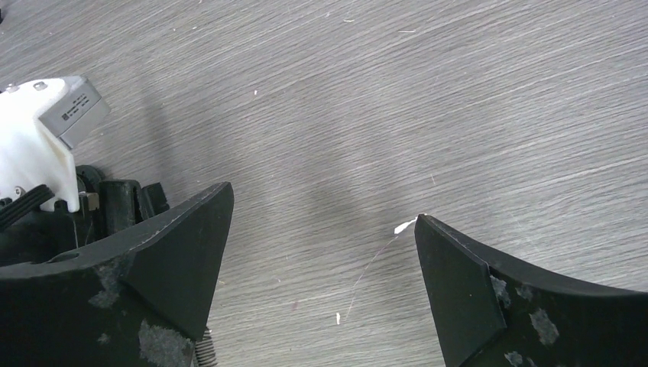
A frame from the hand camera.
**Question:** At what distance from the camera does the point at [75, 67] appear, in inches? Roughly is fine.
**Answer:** 13 in.

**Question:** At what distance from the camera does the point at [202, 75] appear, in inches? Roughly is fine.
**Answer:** 12 in.

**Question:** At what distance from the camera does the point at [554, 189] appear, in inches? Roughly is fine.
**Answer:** 9 in.

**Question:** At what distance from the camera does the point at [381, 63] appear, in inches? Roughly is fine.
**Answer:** 10 in.

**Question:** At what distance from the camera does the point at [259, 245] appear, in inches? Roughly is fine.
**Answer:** 11 in.

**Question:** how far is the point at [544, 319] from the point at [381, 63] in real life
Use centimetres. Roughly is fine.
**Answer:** 23 cm.

